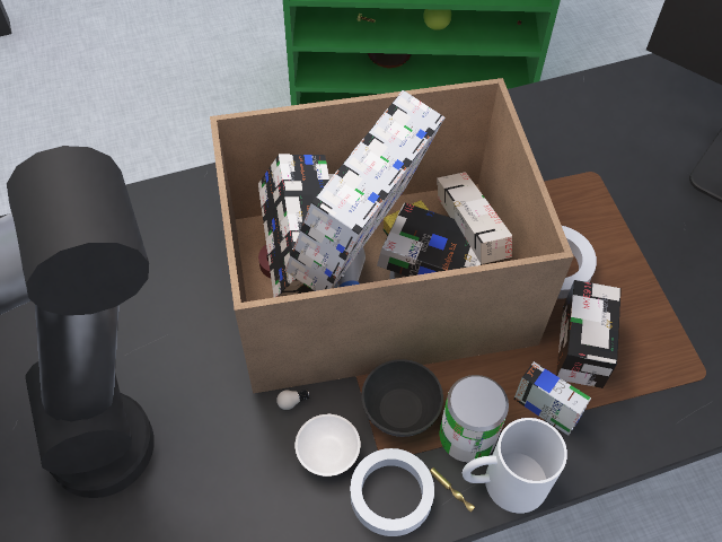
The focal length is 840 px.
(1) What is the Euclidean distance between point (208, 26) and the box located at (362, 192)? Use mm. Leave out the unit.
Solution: 1724
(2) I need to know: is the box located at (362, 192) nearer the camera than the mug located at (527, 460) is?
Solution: Yes.
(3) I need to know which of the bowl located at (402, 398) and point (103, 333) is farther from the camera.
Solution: bowl located at (402, 398)
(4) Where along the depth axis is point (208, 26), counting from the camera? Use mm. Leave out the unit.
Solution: 2461
